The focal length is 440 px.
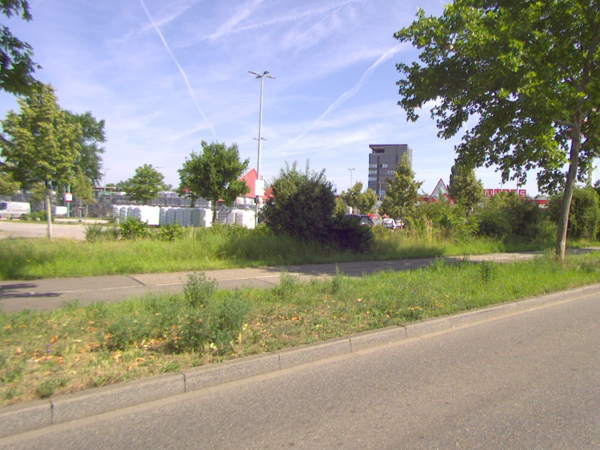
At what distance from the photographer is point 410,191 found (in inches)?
1181

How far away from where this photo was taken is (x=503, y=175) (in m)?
16.8

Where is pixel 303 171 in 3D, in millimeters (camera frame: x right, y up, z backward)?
(174, 2052, -17550)

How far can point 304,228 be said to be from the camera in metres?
16.6

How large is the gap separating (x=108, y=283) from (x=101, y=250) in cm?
220

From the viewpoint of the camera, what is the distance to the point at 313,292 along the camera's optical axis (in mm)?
8337

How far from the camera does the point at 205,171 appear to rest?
3635cm

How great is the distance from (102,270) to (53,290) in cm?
228

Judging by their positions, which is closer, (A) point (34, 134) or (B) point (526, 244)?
(A) point (34, 134)

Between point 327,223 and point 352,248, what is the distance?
4.62 feet

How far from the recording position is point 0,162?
18529 millimetres

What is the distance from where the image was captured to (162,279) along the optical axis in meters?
10.7

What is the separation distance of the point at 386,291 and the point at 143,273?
712 centimetres

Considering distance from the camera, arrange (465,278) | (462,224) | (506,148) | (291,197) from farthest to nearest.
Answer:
(462,224)
(291,197)
(506,148)
(465,278)

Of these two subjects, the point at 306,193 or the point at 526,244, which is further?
the point at 526,244

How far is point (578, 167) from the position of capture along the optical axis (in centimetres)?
1244

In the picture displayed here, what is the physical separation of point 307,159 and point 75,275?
9.24 m

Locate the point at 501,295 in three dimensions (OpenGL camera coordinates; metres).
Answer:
(3.74, -1.26, -7.74)

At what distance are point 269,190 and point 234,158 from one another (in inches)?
781

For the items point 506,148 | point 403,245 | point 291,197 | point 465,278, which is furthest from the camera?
point 403,245

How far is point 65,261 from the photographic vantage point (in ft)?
37.2

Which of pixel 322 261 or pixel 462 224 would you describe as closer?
pixel 322 261

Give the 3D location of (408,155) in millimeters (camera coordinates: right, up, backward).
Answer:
(7817, 4833, -30838)
